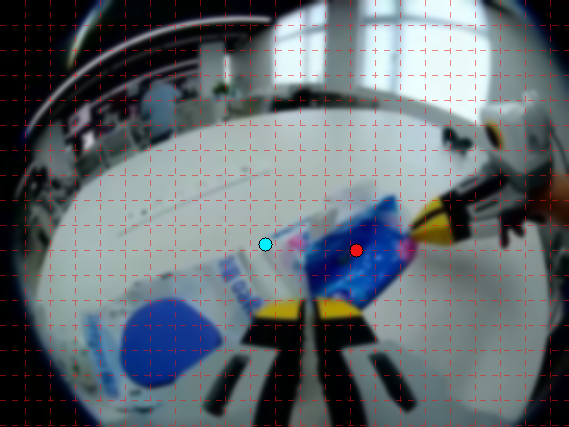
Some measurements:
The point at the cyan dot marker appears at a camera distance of 18.8 centimetres.
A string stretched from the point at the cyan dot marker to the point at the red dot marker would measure 9.0 centimetres.
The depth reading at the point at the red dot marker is 16.4 centimetres.
